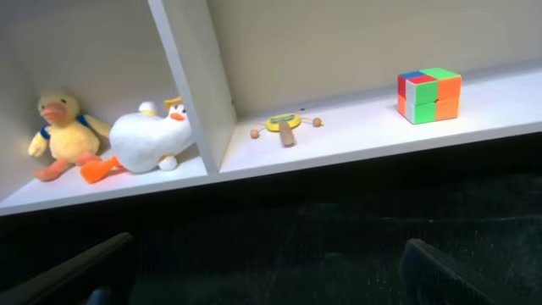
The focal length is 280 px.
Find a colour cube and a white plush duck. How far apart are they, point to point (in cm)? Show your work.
Colour cube: at (429, 96), depth ≈ 30.8 cm
White plush duck: at (149, 139), depth ≈ 33.0 cm
Offset across the image ≈ 32.6 cm
Depth offset = 33.0 − 30.8 = 2.2 cm
Distance = √(offset across the image² + depth offset²) = √(32.6² + 2.2²) = 32.7 cm
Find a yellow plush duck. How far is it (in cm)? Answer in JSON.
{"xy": [62, 135], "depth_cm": 41.3}
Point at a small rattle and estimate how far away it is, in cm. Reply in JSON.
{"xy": [284, 128], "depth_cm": 37.1}
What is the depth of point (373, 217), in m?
0.33
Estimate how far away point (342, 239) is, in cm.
31.1
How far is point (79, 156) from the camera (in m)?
0.42
